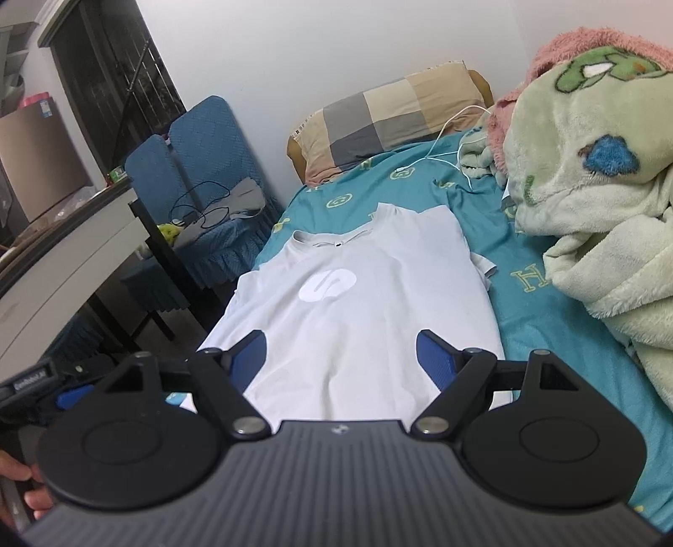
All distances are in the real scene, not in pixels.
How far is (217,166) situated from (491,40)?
135.9 centimetres

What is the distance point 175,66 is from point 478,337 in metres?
1.649

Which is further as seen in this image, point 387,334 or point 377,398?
point 387,334

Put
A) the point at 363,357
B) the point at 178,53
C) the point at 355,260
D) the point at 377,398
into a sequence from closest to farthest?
the point at 377,398
the point at 363,357
the point at 355,260
the point at 178,53

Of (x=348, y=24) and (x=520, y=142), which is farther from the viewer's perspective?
(x=348, y=24)

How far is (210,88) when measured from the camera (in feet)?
3.982

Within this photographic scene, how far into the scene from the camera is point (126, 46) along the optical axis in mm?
1151

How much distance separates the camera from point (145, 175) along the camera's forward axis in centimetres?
134.8

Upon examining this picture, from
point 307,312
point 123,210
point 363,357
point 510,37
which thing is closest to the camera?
point 363,357

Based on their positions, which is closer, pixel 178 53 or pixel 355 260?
pixel 355 260

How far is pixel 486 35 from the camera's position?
92.8 cm

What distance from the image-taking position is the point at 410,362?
298 mm

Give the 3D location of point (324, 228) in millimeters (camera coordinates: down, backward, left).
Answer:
(-75, -714, 39)

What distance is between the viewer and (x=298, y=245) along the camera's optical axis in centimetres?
65.3

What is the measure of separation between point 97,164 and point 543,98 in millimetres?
2366

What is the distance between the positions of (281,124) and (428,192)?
89.7 centimetres

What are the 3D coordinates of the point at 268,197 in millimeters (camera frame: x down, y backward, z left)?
(-308, -1457, 351)

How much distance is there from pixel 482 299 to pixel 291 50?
4.146ft

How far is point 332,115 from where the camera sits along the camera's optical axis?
1.063 metres

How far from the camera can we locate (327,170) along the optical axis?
40.15 inches

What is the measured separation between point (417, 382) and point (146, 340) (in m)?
1.803

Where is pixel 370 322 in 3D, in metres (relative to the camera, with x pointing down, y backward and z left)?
(0.073, -0.367, -0.034)

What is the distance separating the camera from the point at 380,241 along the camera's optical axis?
0.537m
